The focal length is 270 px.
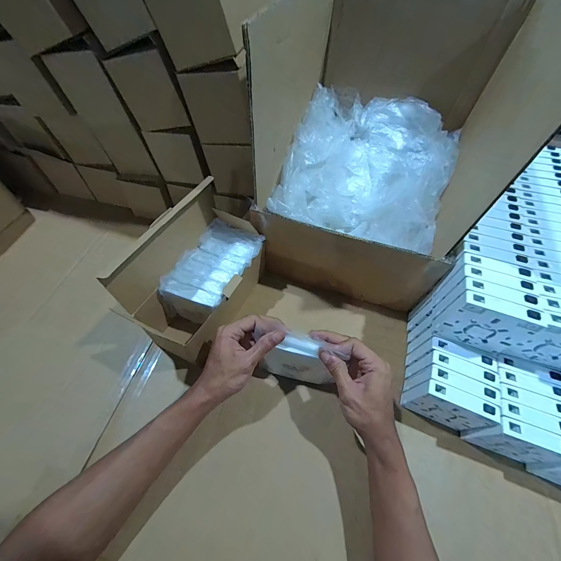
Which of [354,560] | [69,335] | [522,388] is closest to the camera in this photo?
[354,560]

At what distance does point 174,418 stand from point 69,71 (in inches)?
20.26

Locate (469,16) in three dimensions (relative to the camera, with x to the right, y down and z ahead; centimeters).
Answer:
(27.6, -38.5, 39.1)

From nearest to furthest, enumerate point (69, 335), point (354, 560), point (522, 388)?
point (354, 560) → point (522, 388) → point (69, 335)

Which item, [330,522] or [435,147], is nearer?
[330,522]

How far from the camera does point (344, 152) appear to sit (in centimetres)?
45.7

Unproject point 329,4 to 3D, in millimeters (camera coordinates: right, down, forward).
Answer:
(75, -422, 410)

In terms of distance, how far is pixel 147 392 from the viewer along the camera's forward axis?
399mm

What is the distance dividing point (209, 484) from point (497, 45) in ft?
2.436

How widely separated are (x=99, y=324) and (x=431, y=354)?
0.520 m

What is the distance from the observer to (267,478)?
343 mm

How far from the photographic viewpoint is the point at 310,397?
406mm

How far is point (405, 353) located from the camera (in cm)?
44.8

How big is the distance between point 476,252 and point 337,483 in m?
0.358

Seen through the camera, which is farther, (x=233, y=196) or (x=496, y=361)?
(x=233, y=196)

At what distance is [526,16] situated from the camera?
1.212 feet

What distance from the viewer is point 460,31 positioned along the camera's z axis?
405 mm

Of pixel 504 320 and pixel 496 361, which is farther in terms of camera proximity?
pixel 496 361

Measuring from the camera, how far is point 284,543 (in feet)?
0.991

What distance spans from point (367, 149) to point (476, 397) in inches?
16.06

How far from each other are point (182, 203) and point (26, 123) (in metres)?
0.381

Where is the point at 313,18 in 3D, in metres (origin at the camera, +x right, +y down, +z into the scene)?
(0.059, -0.472, 0.482)

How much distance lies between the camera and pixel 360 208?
451 mm
